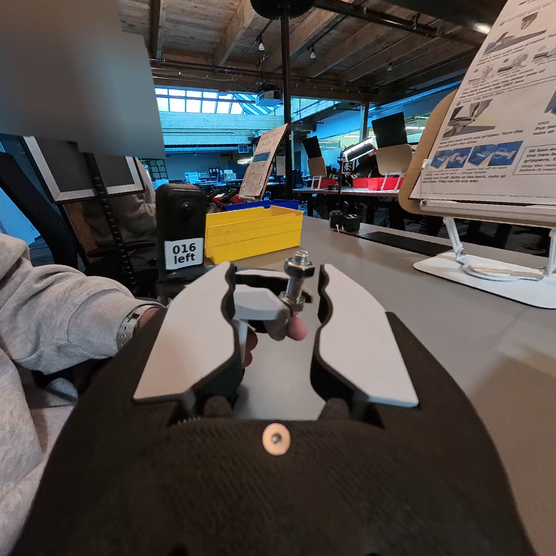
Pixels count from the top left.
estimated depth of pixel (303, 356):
28.9 cm
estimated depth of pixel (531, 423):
19.9 cm
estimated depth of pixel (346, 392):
6.7 cm
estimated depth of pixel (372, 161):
273.8 cm
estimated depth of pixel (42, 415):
23.9 cm
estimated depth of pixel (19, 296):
26.9 cm
